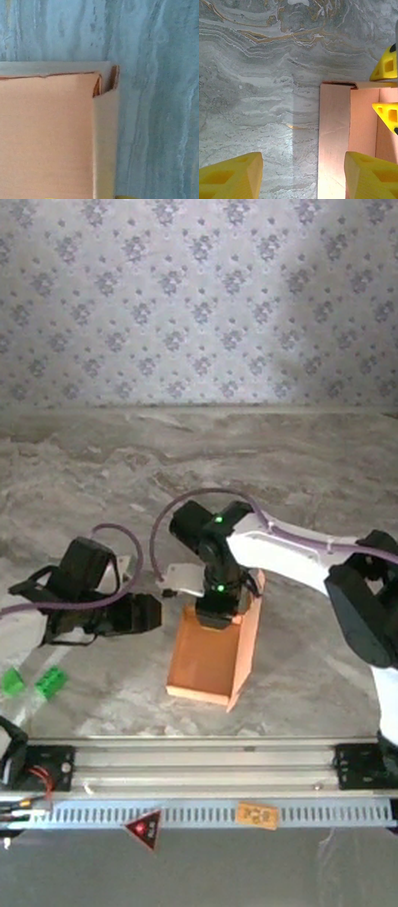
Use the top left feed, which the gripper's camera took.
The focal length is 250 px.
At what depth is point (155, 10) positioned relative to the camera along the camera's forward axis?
0.304 feet

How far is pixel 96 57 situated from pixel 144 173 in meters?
0.06

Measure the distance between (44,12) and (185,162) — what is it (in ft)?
0.28

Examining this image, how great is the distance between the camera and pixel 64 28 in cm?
9.6

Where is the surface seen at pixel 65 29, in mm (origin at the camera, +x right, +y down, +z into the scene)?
(-13, -27, 97)

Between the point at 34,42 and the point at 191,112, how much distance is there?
2.73 inches

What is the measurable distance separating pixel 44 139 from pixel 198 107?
0.209ft

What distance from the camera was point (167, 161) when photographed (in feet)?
0.36

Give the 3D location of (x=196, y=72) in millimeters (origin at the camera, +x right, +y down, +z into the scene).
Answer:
(37, -10, 98)

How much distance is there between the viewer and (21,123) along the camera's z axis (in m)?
0.10

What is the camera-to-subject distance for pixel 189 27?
0.09m

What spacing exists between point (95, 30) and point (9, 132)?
0.06 m

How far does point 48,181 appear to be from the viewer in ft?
0.36

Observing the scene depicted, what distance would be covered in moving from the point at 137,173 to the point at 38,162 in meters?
0.04

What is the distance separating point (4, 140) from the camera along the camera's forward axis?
0.336 ft

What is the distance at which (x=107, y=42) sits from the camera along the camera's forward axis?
97mm

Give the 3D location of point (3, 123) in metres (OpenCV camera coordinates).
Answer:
(-0.040, 0.010, 0.100)

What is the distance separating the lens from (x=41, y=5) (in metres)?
0.10
